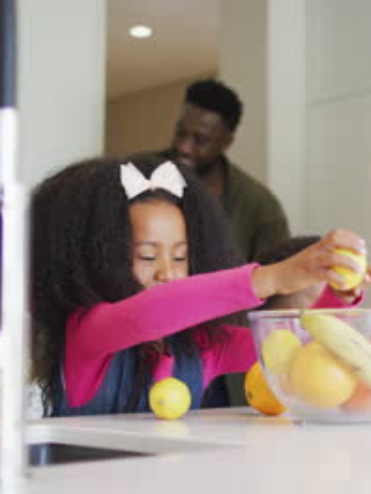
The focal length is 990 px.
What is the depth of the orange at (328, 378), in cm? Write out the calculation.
Opposite edges: (295, 353), (348, 401)
Real size ≈ 6.6 cm
Size in the image = √((348 − 295)² + (401 − 353)²) = 72 px
Depth = focal length × real size ÷ size in the image = 990 × 6.6 ÷ 72 = 90.8 cm
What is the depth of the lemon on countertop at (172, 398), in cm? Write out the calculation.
Opposite edges: (170, 377), (170, 420)
Real size ≈ 4.6 cm
Size in the image = 420 − 377 = 43 px
Depth = focal length × real size ÷ size in the image = 990 × 4.6 ÷ 43 = 105.9 cm
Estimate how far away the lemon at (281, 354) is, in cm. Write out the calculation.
Opposite edges: (289, 329), (267, 369)
Real size ≈ 4.4 cm
Size in the image = √((289 − 267)² + (369 − 329)²) = 46 px
Depth = focal length × real size ÷ size in the image = 990 × 4.4 ÷ 46 = 94.7 cm
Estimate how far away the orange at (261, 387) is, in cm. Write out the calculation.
Opposite edges: (252, 366), (279, 415)
Real size ≈ 6.1 cm
Size in the image = √((279 − 252)² + (415 − 366)²) = 56 px
Depth = focal length × real size ÷ size in the image = 990 × 6.1 ÷ 56 = 107.8 cm
